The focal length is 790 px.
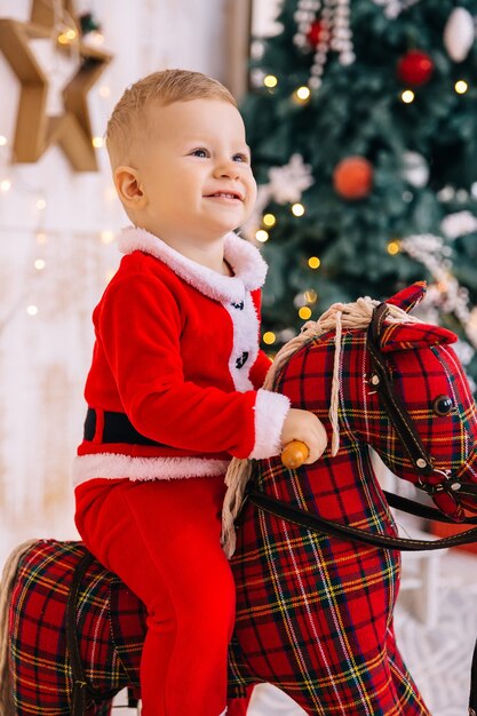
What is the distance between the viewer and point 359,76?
2561 mm

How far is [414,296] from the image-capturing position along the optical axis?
3.45 ft

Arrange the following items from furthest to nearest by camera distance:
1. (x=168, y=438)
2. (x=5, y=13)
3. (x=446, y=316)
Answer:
(x=446, y=316), (x=5, y=13), (x=168, y=438)

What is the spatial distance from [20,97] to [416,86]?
1250 millimetres

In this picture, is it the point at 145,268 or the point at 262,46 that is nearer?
the point at 145,268

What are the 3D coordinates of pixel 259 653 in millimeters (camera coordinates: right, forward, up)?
(27, 1047, -393)

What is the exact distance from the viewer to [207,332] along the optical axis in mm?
1078

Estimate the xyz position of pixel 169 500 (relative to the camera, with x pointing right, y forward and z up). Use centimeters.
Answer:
(-9, 106, -19)

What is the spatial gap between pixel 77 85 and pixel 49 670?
1.89 meters

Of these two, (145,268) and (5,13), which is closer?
(145,268)

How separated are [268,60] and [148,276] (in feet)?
6.53

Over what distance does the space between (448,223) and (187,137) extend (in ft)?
8.21

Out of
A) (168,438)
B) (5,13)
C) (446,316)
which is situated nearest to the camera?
(168,438)

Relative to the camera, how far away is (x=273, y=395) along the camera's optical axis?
3.27ft

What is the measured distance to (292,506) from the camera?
102 centimetres

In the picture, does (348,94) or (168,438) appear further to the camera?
(348,94)

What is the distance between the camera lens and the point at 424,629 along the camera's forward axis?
8.01 ft

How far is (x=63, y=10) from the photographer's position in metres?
2.42

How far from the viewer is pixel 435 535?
291 cm

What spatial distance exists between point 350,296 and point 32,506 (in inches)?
50.2

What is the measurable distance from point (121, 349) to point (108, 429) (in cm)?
16

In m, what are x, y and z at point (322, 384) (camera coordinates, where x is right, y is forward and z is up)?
(0.11, 1.01, -0.03)

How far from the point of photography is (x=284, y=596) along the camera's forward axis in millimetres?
1021
